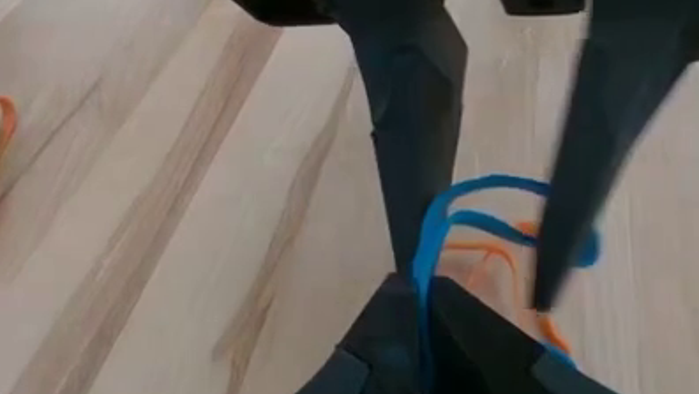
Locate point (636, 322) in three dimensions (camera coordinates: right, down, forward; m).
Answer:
(0.113, 0.050, 0.220)

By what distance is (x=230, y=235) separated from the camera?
23.1 cm

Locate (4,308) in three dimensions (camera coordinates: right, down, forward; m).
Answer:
(-0.123, 0.040, 0.205)

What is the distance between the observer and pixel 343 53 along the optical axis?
0.306m

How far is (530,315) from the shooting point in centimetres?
21.8

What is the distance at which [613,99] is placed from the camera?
103mm

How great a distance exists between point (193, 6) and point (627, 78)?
0.895 feet

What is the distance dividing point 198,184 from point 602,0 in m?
0.184

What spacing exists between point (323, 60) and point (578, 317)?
0.177m

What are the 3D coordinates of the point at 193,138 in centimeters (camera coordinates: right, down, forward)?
(-7.0, -2.6, 26.1)

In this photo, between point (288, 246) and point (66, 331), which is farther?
point (288, 246)

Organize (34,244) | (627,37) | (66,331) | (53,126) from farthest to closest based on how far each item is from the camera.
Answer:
(53,126) → (34,244) → (66,331) → (627,37)

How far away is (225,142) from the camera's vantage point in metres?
0.262

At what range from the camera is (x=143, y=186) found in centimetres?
24.3

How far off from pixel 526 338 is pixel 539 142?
21.4 centimetres

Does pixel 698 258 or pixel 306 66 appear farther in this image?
pixel 306 66

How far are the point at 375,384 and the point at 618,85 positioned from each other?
0.073m

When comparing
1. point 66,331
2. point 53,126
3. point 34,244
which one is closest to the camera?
point 66,331

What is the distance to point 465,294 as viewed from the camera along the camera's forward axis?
0.098 meters

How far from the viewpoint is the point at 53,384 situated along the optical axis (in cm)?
19.1

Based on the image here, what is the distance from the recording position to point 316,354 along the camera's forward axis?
0.666 feet

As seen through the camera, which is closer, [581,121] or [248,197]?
[581,121]

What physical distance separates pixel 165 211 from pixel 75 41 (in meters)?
0.123
